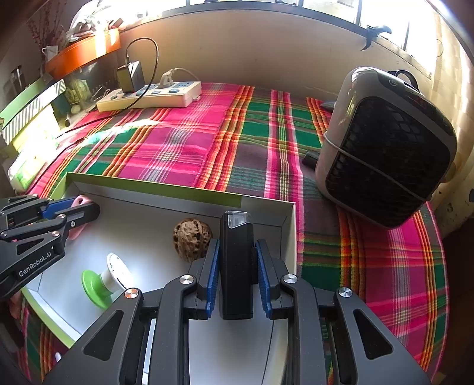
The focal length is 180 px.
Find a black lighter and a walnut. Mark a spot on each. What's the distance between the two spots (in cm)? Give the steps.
Black lighter: at (236, 266), depth ≈ 9.7 cm
Walnut: at (192, 238), depth ≈ 11.4 cm
Offset across the image ≈ 3.1 cm
Depth offset = 11.4 - 9.7 = 1.7 cm
Straight-line distance = sqrt(offset across the image^2 + depth offset^2) = sqrt(3.1^2 + 1.7^2) = 3.5 cm
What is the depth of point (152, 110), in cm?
27.3
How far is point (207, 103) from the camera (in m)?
0.286
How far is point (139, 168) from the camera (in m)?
0.187
